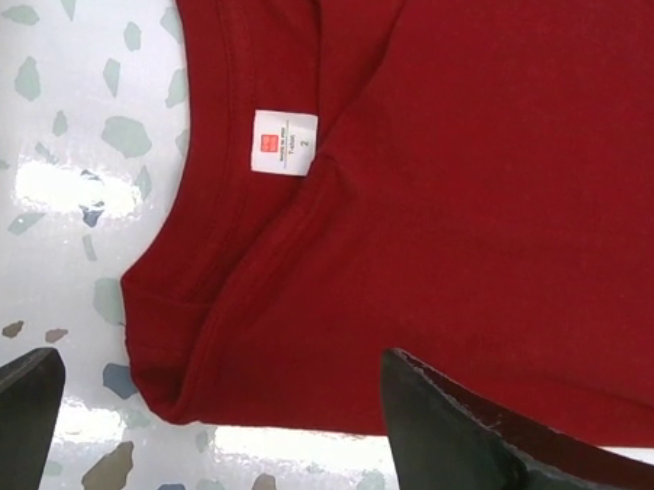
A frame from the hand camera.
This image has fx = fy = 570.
Query: Which way must the small white rectangular label move, left or right in the image, to line up with the gripper? Answer in JSON.
Result: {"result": "left"}
Query: which way does the small white rectangular label need to move to get to the red cloth near <493, 215>? left or right? Answer in JSON.
Result: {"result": "right"}
Query: To reach the small white rectangular label in this image, which way should the red cloth near <493, 215> go vertically? Answer in JSON.
Result: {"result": "up"}
